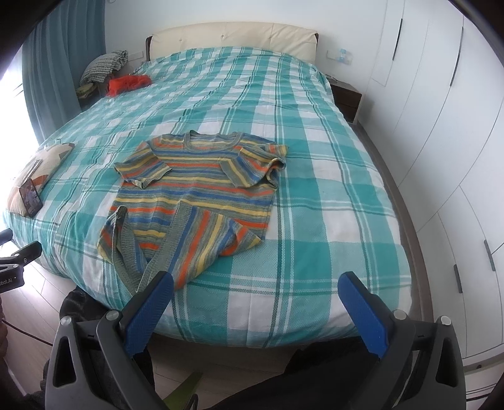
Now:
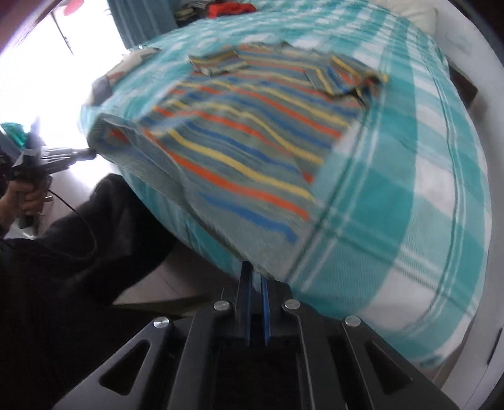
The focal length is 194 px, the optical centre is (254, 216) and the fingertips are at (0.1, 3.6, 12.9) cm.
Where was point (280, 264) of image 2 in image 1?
[264, 325]
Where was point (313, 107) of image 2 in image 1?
[239, 207]
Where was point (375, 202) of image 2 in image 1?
[305, 261]
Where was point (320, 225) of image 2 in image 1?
[278, 292]
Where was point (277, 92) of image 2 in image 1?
[208, 201]
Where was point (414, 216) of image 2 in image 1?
[333, 256]
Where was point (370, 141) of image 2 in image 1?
[288, 219]
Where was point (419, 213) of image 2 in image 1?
[336, 252]
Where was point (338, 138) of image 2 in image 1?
[266, 228]
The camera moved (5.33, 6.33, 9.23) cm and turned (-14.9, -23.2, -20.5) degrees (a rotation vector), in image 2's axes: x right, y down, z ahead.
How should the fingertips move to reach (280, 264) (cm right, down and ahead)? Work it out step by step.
Match in image 1: (264, 325)
Lens distortion: too large to triangulate
Depth by eye ≈ 17.4 cm
Right of the camera = (x - centre x) * depth / focal length = (280 - 254) * 17.4 / 194 = 2.3 cm
Down from the camera = (y - centre y) * depth / focal length = (264 - 216) * 17.4 / 194 = 4.3 cm
From the fingertips = (right, down, depth) - fingertips = (2.3, 4.3, 17.4) - (0.1, 3.6, 12.9) = (2.2, 0.7, 4.5) cm
Between the fingers? no
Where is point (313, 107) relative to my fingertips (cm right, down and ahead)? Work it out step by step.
Match in image 1: (239, 207)
Lens distortion: too large to triangulate
Depth by eye ≈ 23.3 cm
Right of the camera ≈ 8.2 cm
Down from the camera ≈ -15.3 cm
From the fingertips = (right, down, depth) - fingertips = (8.2, -15.3, 23.3) - (0.1, 3.6, 12.9) = (8.1, -18.9, 10.4) cm
Between the fingers? no
